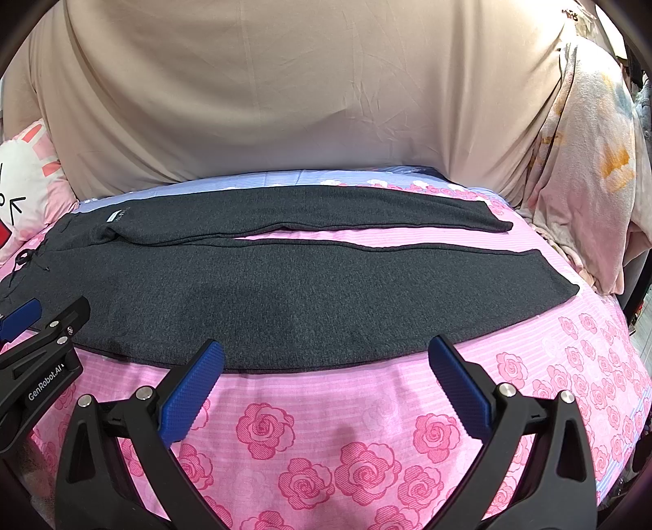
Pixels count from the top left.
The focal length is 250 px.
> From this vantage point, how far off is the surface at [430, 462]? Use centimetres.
11.0 cm.
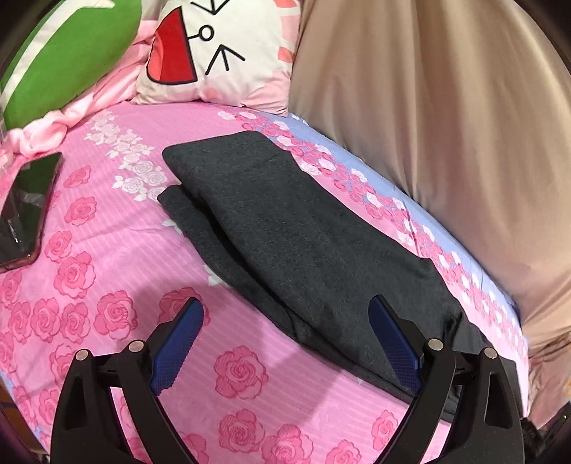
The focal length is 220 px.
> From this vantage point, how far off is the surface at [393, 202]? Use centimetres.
40.2 cm.
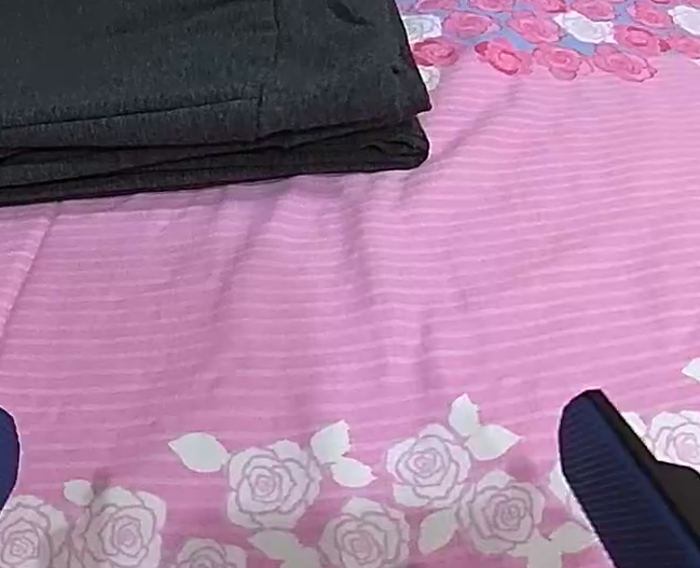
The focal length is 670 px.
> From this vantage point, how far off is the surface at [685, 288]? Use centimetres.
20.2 cm.
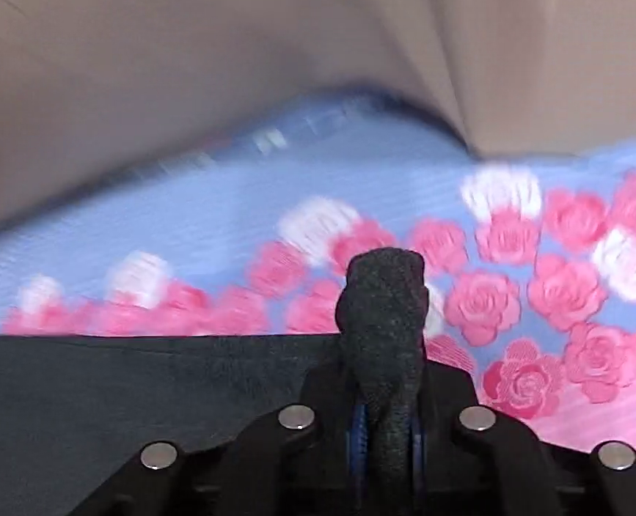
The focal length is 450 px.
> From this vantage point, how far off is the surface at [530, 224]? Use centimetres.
18.9 cm.
